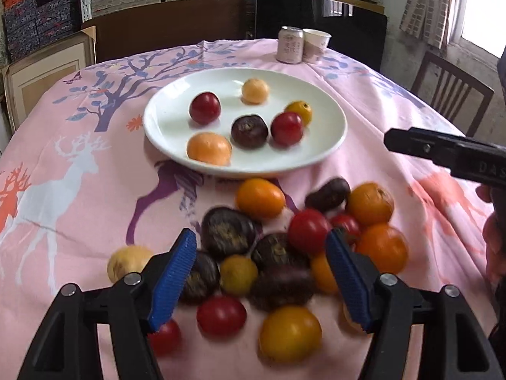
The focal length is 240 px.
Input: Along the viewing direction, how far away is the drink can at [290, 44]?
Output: It's roughly 502 millimeters from the lens.
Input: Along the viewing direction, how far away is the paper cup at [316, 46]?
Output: It's roughly 515 millimeters from the lens.
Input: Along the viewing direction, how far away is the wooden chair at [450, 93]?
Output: It's roughly 686 millimeters from the lens.
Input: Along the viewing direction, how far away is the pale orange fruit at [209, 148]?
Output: It's roughly 211 millimeters from the lens.
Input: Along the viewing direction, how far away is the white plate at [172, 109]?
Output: It's roughly 301 millimeters from the lens.
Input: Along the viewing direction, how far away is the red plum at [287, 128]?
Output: It's roughly 252 millimeters from the lens.
